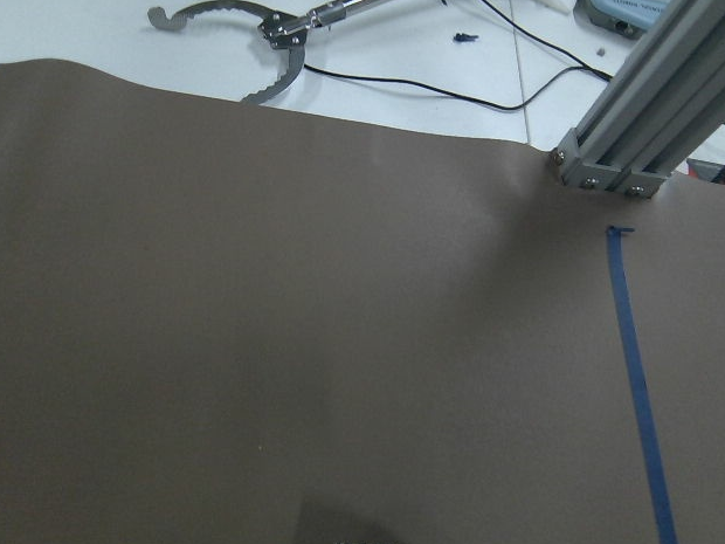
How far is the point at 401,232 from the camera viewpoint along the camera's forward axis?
321mm

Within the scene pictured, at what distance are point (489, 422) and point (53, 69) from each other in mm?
326

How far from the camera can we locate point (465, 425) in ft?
0.90

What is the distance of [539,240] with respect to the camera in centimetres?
33.6

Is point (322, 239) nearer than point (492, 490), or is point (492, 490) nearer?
point (492, 490)

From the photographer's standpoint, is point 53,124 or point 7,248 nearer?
point 7,248

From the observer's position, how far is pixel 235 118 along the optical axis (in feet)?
1.11

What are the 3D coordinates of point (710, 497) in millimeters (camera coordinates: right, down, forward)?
(181, 117, 281)

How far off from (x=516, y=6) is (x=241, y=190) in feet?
1.55

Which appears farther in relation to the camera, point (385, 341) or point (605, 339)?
point (605, 339)

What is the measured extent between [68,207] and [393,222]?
0.18 meters

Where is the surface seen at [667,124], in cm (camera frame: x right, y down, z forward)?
(17.5, -8.5, 31.3)

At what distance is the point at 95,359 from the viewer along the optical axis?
0.841ft

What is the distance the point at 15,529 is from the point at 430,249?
0.781ft

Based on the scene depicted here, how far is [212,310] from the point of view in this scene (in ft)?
0.91

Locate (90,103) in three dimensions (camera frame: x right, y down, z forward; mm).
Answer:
(-162, -100, 324)

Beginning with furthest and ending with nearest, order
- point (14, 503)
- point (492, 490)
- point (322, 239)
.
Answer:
point (322, 239)
point (492, 490)
point (14, 503)

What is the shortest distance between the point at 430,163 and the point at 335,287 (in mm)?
111

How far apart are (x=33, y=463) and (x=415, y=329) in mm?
188

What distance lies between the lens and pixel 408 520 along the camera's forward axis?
249mm

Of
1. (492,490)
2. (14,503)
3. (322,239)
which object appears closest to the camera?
(14,503)

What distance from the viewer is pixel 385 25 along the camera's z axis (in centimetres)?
56.7

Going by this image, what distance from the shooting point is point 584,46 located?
610 millimetres
